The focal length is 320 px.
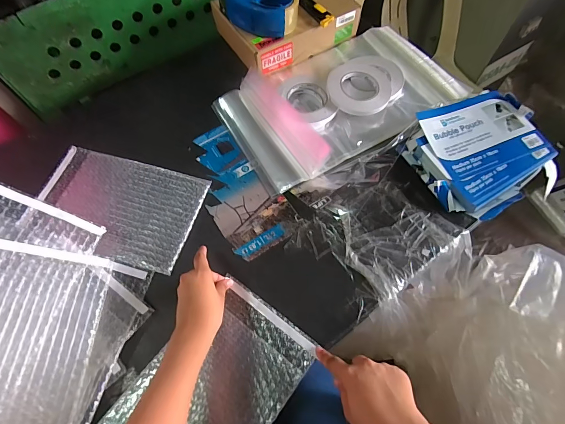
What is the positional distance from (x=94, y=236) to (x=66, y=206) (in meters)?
0.12

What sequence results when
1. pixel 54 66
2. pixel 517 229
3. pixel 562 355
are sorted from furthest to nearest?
1. pixel 517 229
2. pixel 54 66
3. pixel 562 355

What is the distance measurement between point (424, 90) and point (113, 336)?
0.72m

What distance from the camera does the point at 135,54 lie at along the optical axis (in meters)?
0.81

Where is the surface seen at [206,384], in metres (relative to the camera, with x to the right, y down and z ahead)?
(-0.107, 0.244, 0.459)

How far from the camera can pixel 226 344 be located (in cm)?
48.3

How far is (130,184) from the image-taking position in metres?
0.60

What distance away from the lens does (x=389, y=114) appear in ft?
2.17

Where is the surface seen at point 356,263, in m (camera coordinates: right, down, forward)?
(0.120, 0.083, 0.526)

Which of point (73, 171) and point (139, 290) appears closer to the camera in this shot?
point (139, 290)

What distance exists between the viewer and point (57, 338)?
42.6cm

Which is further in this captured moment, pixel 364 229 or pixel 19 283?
pixel 364 229

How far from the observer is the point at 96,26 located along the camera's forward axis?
0.72m

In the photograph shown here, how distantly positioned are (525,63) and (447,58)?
537 millimetres

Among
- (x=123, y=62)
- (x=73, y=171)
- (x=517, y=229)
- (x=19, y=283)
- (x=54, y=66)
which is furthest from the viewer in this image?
(x=517, y=229)

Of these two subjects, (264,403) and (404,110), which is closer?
(264,403)

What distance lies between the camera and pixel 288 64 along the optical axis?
70.9cm

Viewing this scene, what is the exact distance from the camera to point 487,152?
1.922 ft

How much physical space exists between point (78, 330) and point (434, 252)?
0.55m

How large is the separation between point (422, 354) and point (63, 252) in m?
0.68

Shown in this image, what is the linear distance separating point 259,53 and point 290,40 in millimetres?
73

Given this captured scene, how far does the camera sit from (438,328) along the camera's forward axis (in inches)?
26.40

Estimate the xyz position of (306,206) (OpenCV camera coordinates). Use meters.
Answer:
(0.043, -0.009, 0.581)
